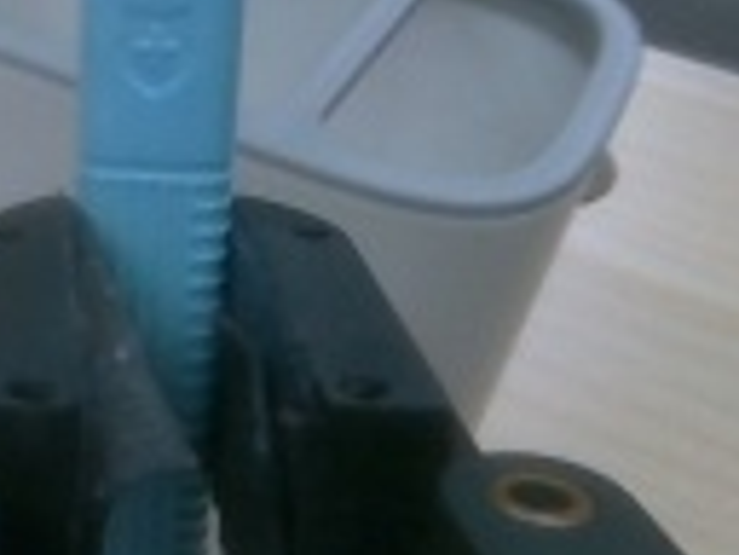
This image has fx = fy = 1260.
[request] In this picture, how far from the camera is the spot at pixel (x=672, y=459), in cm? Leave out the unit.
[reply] 30.1
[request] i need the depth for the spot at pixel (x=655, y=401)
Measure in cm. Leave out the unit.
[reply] 31.5
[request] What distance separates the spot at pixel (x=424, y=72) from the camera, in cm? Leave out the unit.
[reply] 22.3
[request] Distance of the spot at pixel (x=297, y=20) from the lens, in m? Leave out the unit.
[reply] 0.236
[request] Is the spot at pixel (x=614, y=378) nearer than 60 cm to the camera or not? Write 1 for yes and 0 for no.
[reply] 1
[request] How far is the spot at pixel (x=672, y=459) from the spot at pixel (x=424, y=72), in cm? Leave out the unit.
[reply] 12.0
